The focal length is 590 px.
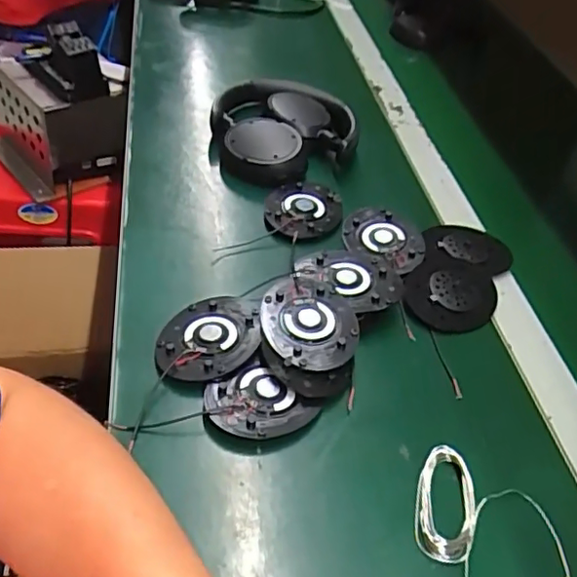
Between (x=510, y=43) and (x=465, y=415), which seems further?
(x=510, y=43)

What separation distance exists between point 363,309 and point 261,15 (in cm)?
56.4

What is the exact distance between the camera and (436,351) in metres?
0.446

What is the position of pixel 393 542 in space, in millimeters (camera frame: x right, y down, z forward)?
(60, 146, 337)

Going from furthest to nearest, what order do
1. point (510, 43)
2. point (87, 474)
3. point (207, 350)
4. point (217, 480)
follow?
point (510, 43) > point (207, 350) > point (217, 480) > point (87, 474)

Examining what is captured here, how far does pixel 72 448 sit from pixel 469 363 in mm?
290

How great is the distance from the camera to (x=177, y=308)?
441 mm

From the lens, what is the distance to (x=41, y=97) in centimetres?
83.7

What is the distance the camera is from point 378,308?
0.442 meters

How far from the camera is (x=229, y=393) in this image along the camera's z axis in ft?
1.255

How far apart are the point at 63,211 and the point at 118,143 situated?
0.145 meters

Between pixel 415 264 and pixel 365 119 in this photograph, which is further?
pixel 365 119

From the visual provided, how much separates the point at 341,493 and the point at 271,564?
6.0 centimetres

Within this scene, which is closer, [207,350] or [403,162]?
[207,350]

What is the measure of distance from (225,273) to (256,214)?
3.05 inches

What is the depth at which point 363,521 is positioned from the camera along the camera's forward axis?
1.129ft

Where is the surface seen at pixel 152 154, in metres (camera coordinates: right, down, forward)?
(-0.133, -0.131, 0.572)

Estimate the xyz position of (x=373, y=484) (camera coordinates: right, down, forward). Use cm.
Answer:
(5.3, 12.1, 36.2)

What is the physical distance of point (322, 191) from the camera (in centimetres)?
54.8

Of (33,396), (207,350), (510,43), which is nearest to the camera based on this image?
(33,396)

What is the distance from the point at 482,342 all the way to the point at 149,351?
0.833ft

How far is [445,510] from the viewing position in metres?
0.349

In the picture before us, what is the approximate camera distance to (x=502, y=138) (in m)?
1.102
